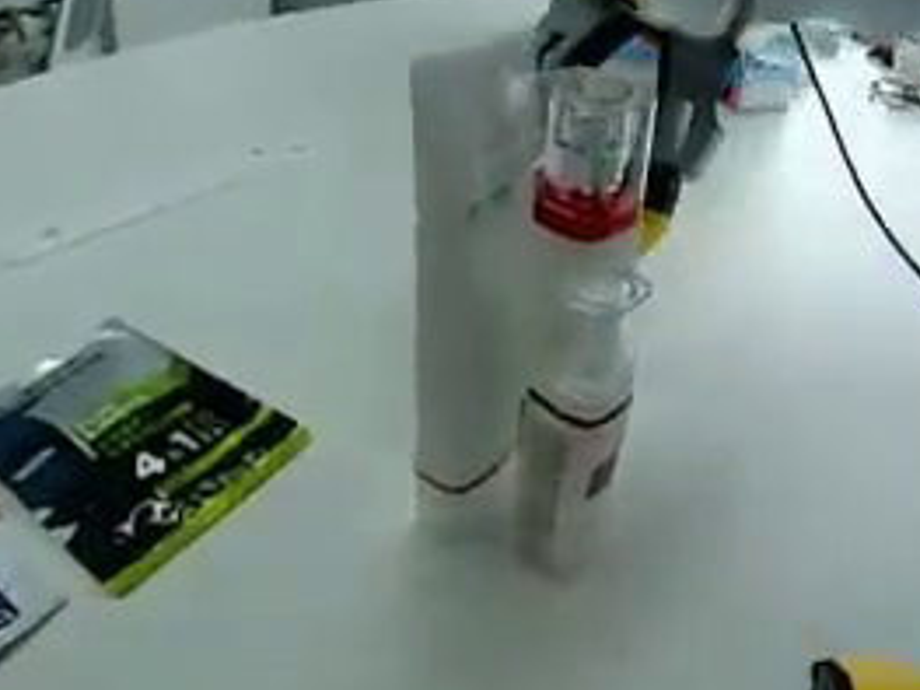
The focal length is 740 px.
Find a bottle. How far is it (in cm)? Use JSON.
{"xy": [575, 411], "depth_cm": 22.1}
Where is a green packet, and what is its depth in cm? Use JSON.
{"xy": [124, 443], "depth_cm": 33.5}
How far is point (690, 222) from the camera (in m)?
0.51
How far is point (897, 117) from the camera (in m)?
0.78
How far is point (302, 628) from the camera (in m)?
0.26
